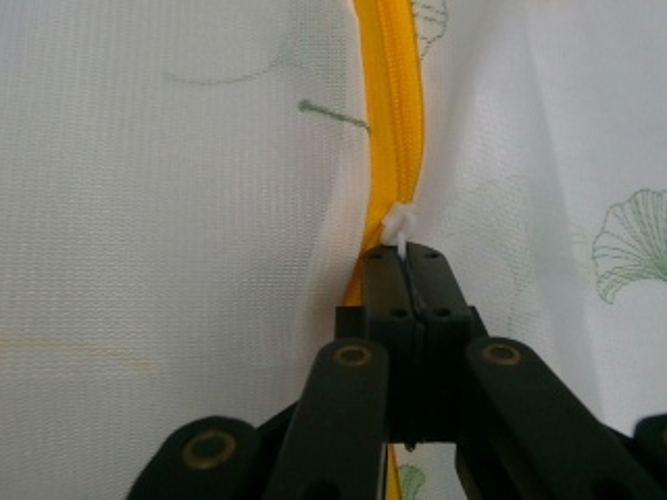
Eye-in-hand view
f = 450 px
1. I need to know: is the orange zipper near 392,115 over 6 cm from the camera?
yes
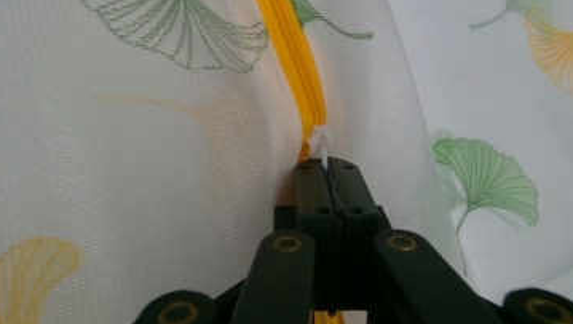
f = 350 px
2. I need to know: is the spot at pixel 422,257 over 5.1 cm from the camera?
yes
